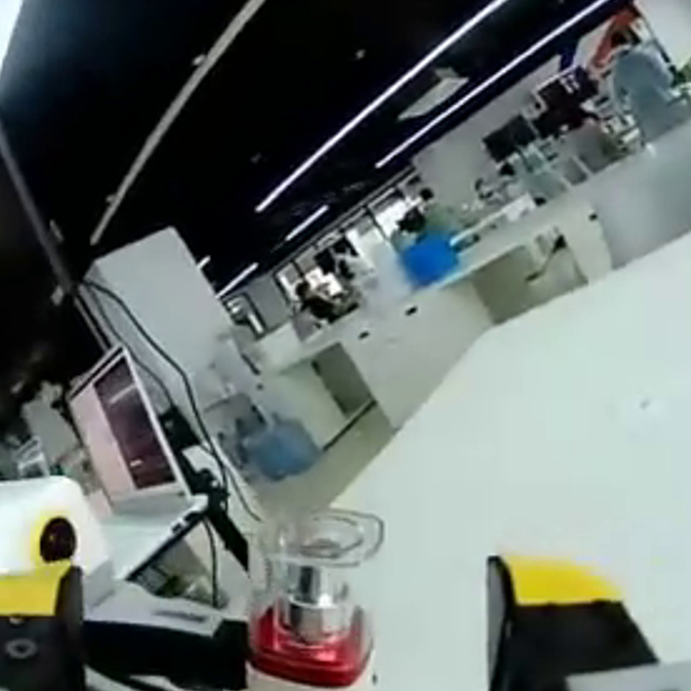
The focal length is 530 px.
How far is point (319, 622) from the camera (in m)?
0.139
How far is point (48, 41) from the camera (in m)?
2.146
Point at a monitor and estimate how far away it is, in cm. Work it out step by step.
Location: (108, 404)
Edge pixels: (94, 368), (149, 498)
Apparent span = √((149 − 94)² + (498 − 368)²) = 141 px
Actual span ≈ 21.9 cm
Distance from the camera = focal length × actual span ÷ apparent span = 530 × 21.9 ÷ 141 = 82.3 cm
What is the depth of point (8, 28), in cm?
153.8
